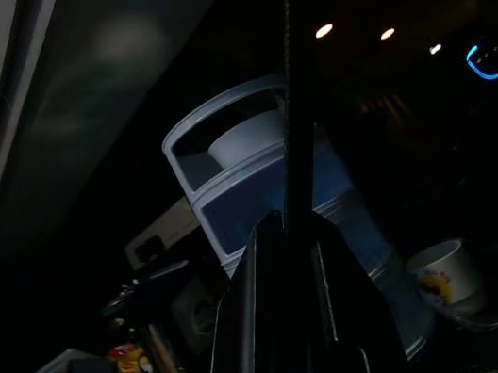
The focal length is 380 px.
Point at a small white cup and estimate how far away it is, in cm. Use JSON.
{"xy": [450, 283], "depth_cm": 47.8}
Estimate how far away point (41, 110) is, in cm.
67.0
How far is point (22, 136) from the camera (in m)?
0.711
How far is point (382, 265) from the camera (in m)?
0.487
